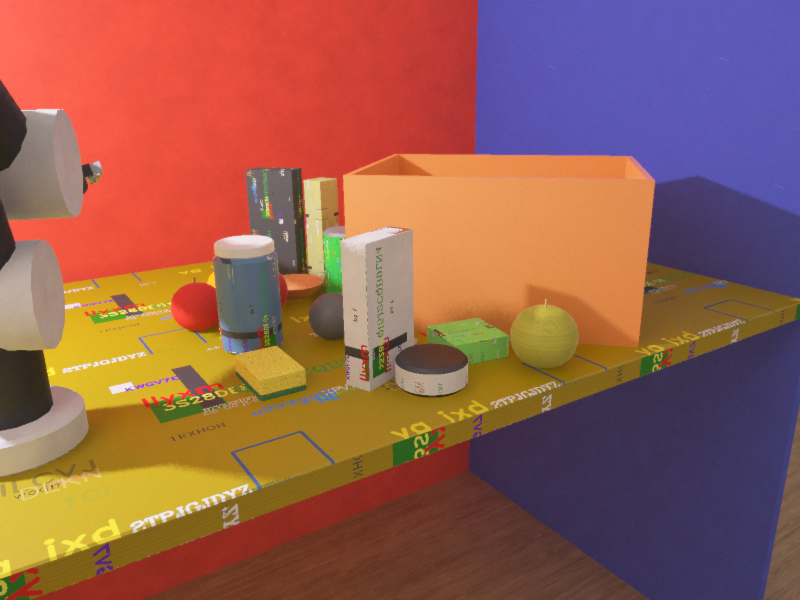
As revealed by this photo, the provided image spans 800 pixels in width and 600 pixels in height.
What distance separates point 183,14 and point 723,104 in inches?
38.08

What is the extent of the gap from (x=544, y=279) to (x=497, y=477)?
109.1 cm

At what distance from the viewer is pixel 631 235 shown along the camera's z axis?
0.84 m

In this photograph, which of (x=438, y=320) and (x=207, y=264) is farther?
(x=207, y=264)

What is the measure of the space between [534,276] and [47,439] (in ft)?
1.95

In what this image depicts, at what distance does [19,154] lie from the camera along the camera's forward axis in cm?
59.5

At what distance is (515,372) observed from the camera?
0.81 meters

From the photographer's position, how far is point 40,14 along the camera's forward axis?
1.11m

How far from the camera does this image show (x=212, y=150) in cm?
131.8

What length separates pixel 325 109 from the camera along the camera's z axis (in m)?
1.43

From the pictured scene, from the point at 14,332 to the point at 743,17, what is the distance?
3.671 ft

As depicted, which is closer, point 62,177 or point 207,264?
point 62,177

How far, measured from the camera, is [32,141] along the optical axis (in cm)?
59.7

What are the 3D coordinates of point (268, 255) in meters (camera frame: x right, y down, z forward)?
(-0.168, -0.057, 0.854)

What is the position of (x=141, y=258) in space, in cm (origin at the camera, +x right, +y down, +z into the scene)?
(-50.1, -8.0, 129.5)

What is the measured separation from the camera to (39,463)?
619 millimetres

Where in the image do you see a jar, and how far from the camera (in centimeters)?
(247, 293), 84.3 centimeters

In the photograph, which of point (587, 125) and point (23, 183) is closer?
point (23, 183)
